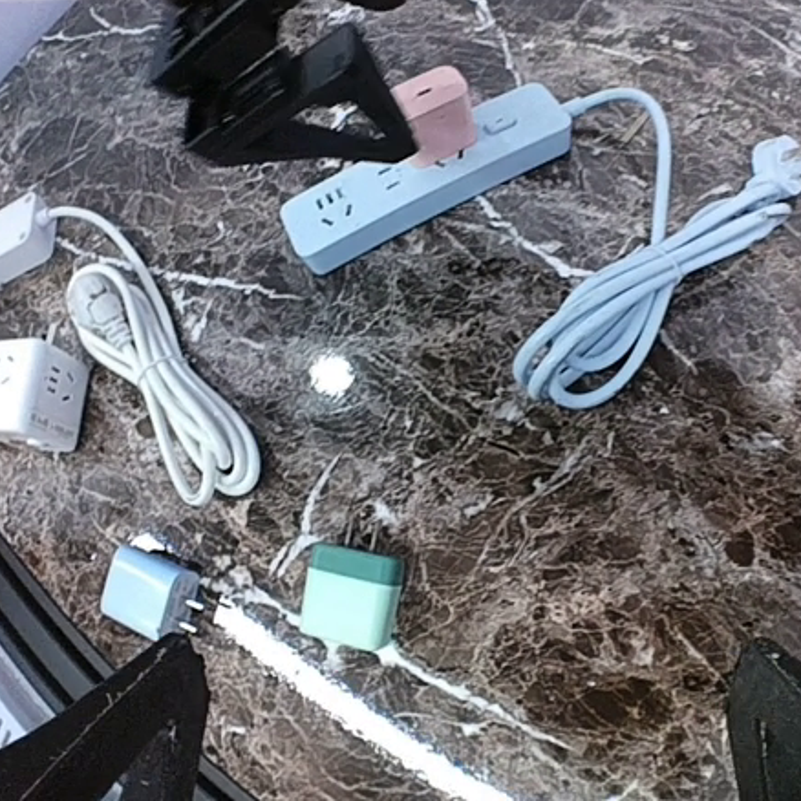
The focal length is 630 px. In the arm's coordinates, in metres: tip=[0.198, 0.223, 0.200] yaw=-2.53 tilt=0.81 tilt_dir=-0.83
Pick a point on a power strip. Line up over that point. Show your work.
Power strip: pixel (372, 202)
Going straight down, the gripper lands at: (525, 620)
Gap right in the picture ≈ -0.077 m
Gap up in the picture ≈ 0.216 m
Picture right, in the arm's axes = (cos(yaw), sin(yaw)) = (cos(-2.53), sin(-2.53)) = (-0.819, -0.574)
Picture up, in the arm's axes = (-sin(yaw), cos(yaw)) = (0.574, -0.819)
Move = gap right × picture right + gap up × picture up = -0.077 × (-0.819, -0.574) + 0.216 × (0.574, -0.819) = (0.187, -0.133) m
Goal = tip + move = (0.198, 0.223) + (0.187, -0.133) = (0.385, 0.090) m
Distance to move = √(0.187² + (-0.133)²) = 0.229 m
Lined up before moving (within 0.02 m)? 0.229 ≥ 0.02, so no
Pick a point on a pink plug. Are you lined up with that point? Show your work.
Pink plug: pixel (434, 97)
Going straight down, the gripper lands at: (525, 620)
Gap right in the picture ≈ -0.035 m
Gap up in the picture ≈ 0.249 m
Picture right, in the arm's axes = (cos(yaw), sin(yaw)) = (cos(-2.53), sin(-2.53)) = (-0.819, -0.574)
Picture up, in the arm's axes = (-sin(yaw), cos(yaw)) = (0.574, -0.819)
Move = gap right × picture right + gap up × picture up = -0.035 × (-0.819, -0.574) + 0.249 × (0.574, -0.819) = (0.172, -0.184) m
Goal = tip + move = (0.198, 0.223) + (0.172, -0.184) = (0.370, 0.039) m
Distance to move = √(0.172² + (-0.184)²) = 0.252 m
Lined up (within 0.02 m)? 0.252 ≥ 0.02, so no
